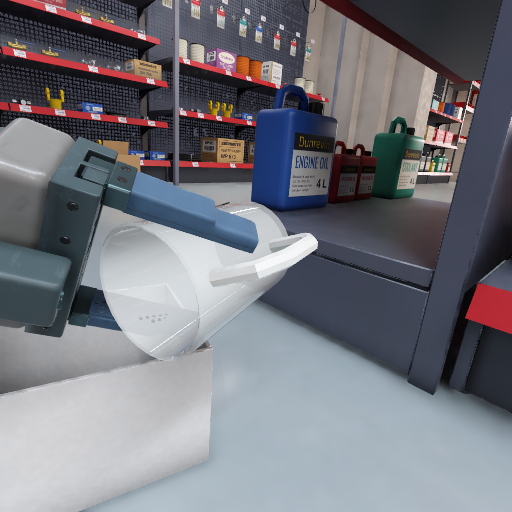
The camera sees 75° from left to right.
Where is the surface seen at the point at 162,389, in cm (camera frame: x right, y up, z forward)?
(-8.0, -11.4, 28.4)

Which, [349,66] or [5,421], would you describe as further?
[349,66]

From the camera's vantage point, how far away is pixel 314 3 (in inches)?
148.14

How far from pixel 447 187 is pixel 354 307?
500.2 centimetres

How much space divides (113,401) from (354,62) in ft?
14.294

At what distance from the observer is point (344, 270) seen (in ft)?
1.707

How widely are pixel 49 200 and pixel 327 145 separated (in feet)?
2.427

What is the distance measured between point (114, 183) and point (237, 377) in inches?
14.52

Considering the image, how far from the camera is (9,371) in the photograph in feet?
1.204

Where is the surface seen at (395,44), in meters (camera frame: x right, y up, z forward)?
(0.330, 0.501, 0.790)

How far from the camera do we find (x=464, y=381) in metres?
0.441

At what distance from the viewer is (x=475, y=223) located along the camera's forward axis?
385mm

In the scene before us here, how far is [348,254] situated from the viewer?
51.4 centimetres

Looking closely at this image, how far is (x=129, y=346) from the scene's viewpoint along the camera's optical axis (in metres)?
0.426

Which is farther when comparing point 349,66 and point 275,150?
point 349,66

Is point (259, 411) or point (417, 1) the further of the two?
point (417, 1)

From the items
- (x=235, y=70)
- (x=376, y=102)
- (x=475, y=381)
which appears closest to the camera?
(x=475, y=381)

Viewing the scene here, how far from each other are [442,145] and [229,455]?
227.74 inches

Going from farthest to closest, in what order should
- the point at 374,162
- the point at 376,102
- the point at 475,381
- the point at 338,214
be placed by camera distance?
the point at 376,102
the point at 374,162
the point at 338,214
the point at 475,381

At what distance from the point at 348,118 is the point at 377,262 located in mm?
3908

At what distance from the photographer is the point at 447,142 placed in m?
5.233

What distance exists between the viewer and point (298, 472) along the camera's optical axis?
330 millimetres

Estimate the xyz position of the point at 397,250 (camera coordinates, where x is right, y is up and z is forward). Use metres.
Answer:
(0.217, 0.008, 0.511)
